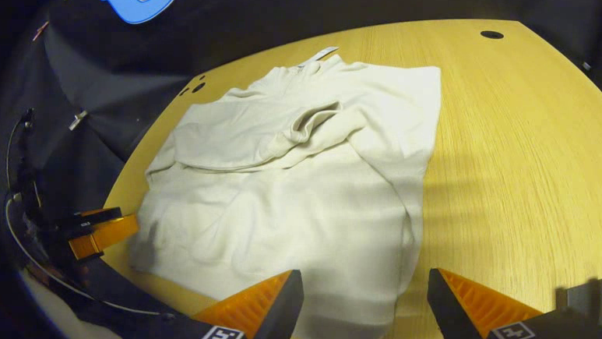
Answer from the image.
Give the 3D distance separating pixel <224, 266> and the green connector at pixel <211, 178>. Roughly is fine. Not in the image
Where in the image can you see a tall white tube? No tall white tube in view
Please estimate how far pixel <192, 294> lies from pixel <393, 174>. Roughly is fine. 29 cm
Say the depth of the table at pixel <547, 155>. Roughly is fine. 18 cm
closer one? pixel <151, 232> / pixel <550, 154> Pixel <550, 154>
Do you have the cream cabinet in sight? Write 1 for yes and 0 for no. 0
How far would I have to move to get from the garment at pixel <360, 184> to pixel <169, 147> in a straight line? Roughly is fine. 46 cm
